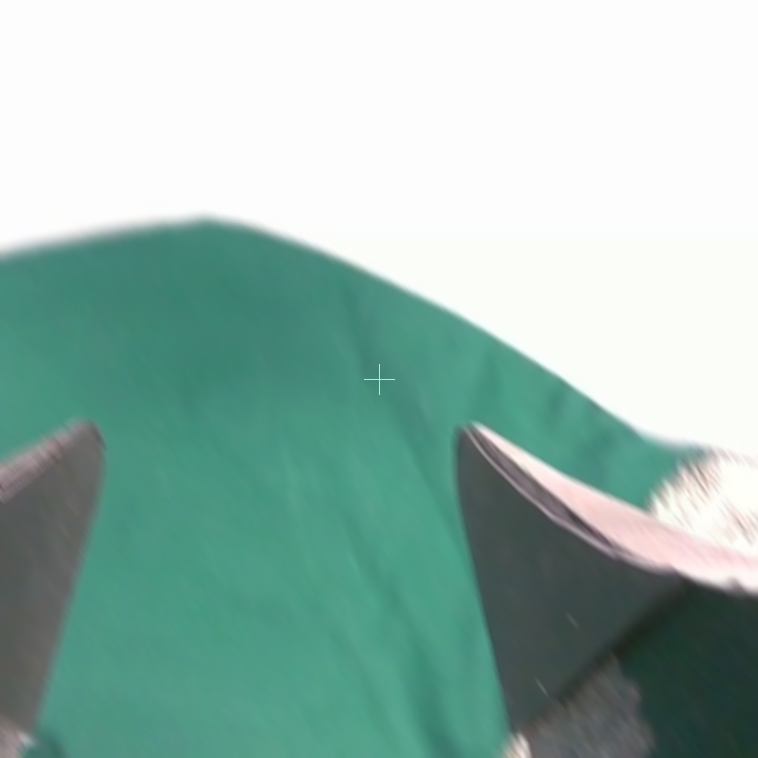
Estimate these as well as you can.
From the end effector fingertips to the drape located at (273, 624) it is 210 millimeters.
